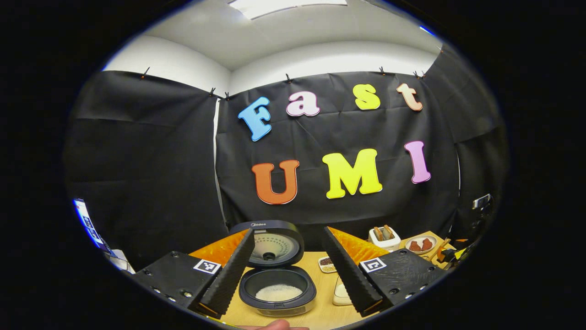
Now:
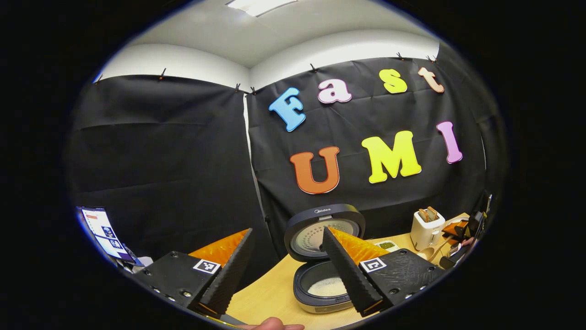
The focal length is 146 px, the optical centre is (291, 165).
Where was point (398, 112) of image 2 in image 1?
[365, 130]
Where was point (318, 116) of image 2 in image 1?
[283, 128]
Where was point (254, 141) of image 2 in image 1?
[220, 147]
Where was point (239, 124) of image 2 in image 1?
[208, 129]
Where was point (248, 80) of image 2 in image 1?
[227, 84]
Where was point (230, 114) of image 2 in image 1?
[200, 119]
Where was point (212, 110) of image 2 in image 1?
[184, 113]
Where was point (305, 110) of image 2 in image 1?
[272, 121]
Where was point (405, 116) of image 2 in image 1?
[372, 134]
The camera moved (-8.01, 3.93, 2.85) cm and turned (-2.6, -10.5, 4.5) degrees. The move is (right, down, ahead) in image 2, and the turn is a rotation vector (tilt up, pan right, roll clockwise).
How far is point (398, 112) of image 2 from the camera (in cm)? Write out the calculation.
Match in image 1: (365, 130)
Lens distortion: too large to triangulate
Estimated depth ≈ 66.2 cm
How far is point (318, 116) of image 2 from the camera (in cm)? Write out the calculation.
Match in image 1: (283, 128)
Lens distortion: too large to triangulate
Estimated depth ≈ 90.1 cm
